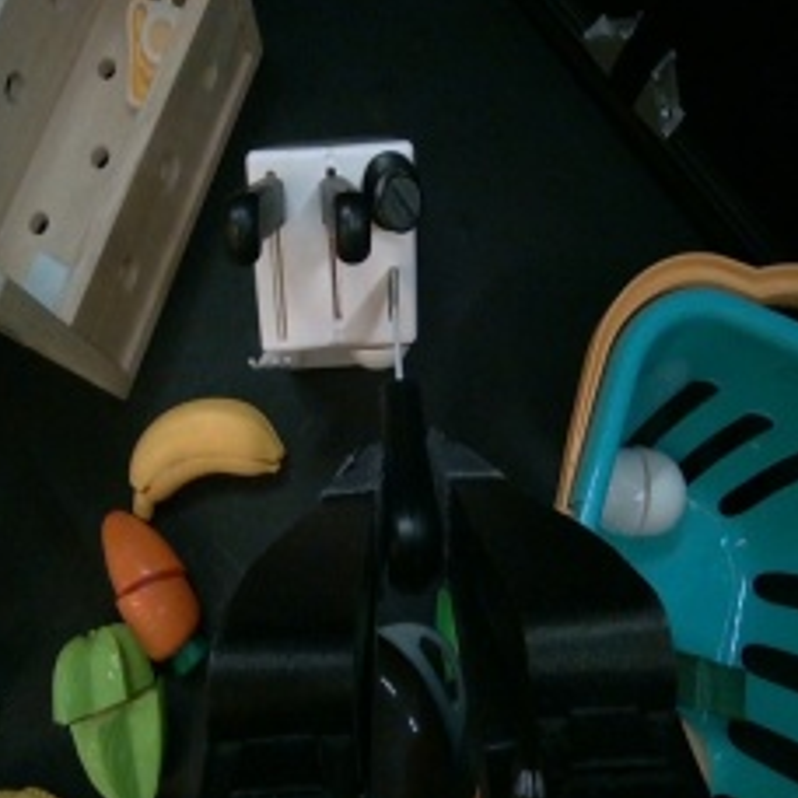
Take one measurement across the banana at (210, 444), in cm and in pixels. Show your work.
Physical size: about 8.0 cm
Edge pixels: (131, 473), (270, 423)
Size in the image = sqrt((270 - 131)^2 + (473 - 423)^2) = 148 px
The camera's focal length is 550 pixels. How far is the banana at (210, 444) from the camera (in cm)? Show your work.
Distance = focal length * physical size / size in the image = 550 * 8.0 / 148 = 29.7 cm
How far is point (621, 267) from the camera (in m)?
0.338
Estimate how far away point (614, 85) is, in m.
0.347
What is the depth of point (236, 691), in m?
0.071
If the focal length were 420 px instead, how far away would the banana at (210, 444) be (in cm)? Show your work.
Distance = focal length * physical size / size in the image = 420 * 8.0 / 148 = 22.7 cm
